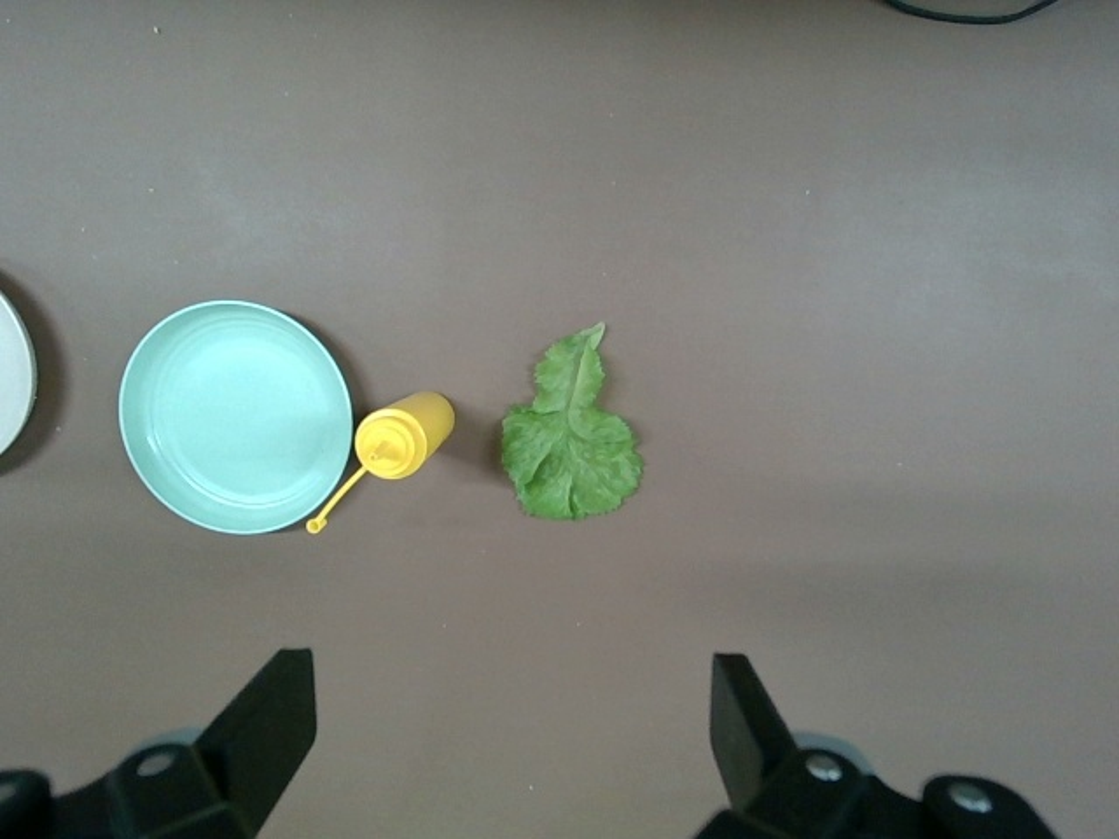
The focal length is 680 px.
> Give the position of the leaf in the camera frame (x right, y down, z forward), in centimeters.
0.7, 3.4, 57.8
